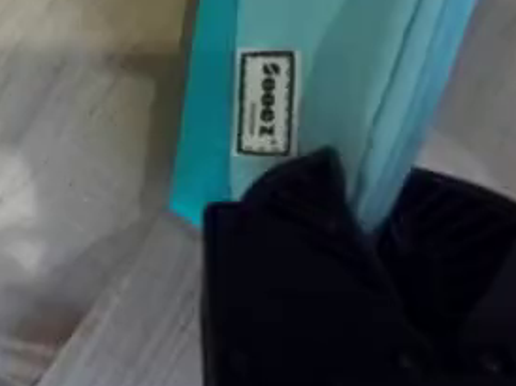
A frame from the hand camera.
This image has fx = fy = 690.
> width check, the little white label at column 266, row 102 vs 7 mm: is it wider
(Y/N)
Y
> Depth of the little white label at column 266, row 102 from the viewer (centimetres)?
I'd say 20.5 cm.
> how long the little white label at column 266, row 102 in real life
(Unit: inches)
Probably 1.2 in.
